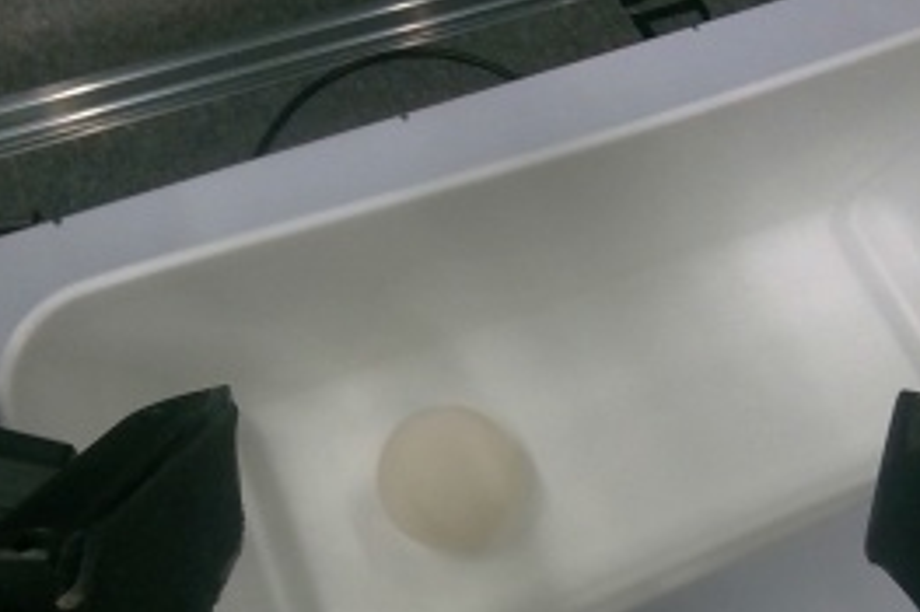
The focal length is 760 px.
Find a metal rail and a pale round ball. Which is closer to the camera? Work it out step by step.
Metal rail: at (173, 89), depth ≈ 109.6 cm
Pale round ball: at (456, 477), depth ≈ 23.8 cm
Compare the depths: 23.8 < 109.6
Closer to the camera: pale round ball
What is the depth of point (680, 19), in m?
1.183
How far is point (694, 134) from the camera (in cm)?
18.2
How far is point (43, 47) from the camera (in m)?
1.118
